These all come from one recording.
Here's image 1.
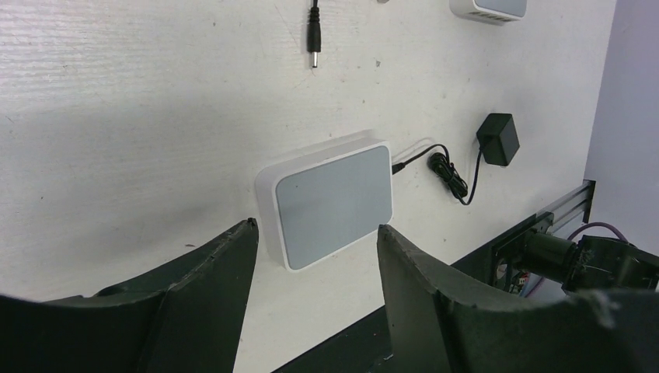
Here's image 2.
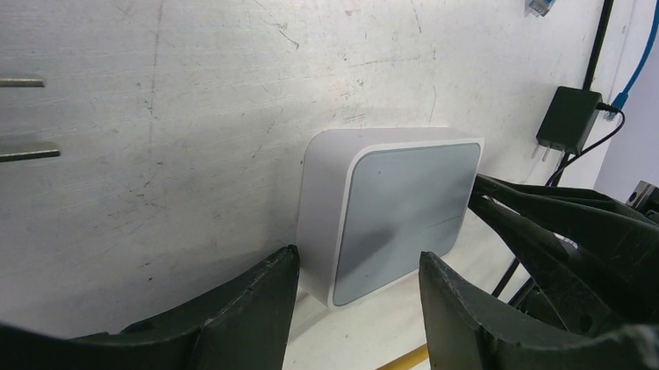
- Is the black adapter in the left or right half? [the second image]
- Right.
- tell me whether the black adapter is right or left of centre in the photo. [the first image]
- Right.
